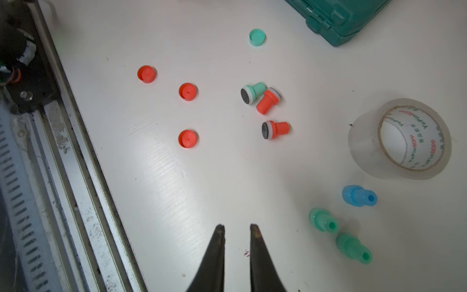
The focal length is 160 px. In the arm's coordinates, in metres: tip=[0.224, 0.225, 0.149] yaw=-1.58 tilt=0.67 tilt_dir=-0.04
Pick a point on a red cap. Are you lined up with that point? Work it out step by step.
Red cap: pixel (146, 73)
Going straight down, the gripper lands at: (236, 203)
Offset right in the image ≈ -0.148 m
Offset up in the image ≈ 0.188 m
Image right, in the arm's axes = (cos(yaw), sin(yaw)) = (cos(-1.58), sin(-1.58)) = (-0.009, -1.000)
Image up, in the arm's axes = (-sin(yaw), cos(yaw)) = (1.000, -0.009)
Move = offset right × image right + offset up × image up = -0.148 × (-0.009, -1.000) + 0.188 × (1.000, -0.009) = (0.189, 0.146) m
Target = tip + move = (0.224, 0.225) + (0.189, 0.146) = (0.413, 0.371) m
Length of the move = √(0.189² + 0.146²) = 0.239 m
Lined up (within 0.02 m)? 0.239 ≥ 0.02, so no
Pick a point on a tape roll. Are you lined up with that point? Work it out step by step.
Tape roll: pixel (399, 137)
Going straight down, the gripper lands at: (236, 203)
Offset right in the image ≈ 0.246 m
Offset up in the image ≈ 0.091 m
Image right, in the arm's axes = (cos(yaw), sin(yaw)) = (cos(-1.58), sin(-1.58)) = (-0.009, -1.000)
Image up, in the arm's axes = (-sin(yaw), cos(yaw)) = (1.000, -0.009)
Move = offset right × image right + offset up × image up = 0.246 × (-0.009, -1.000) + 0.091 × (1.000, -0.009) = (0.089, -0.247) m
Target = tip + move = (0.224, 0.225) + (0.089, -0.247) = (0.313, -0.022) m
Length of the move = √(0.089² + (-0.247)²) = 0.263 m
Lined up (within 0.02 m)? 0.263 ≥ 0.02, so no
